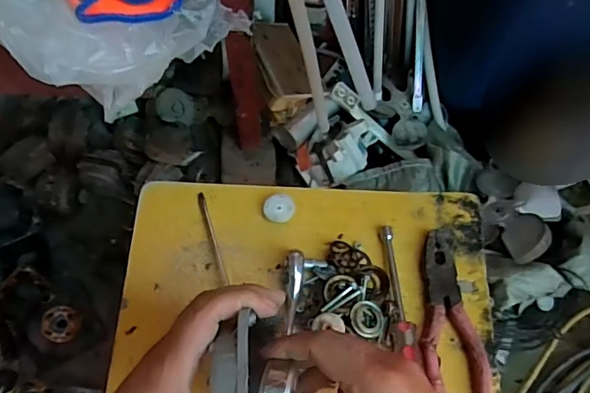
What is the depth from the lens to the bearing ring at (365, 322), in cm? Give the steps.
Edge pixels: (367, 300), (367, 338)
Actual size parallel to the image plane ≈ 3.4 cm
Apparent size = 338 − 300 = 38 px
Focal length ≈ 510 px
Distance = focal length × actual size ÷ apparent size = 510 × 3.4 ÷ 38 = 45.6 cm
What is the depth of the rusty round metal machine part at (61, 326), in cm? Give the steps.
Edge pixels: (40, 324), (81, 324)
Actual size parallel to the image plane ≈ 7.0 cm
Apparent size = 81 − 40 = 41 px
Distance = focal length × actual size ÷ apparent size = 510 × 7.0 ÷ 41 = 87.1 cm
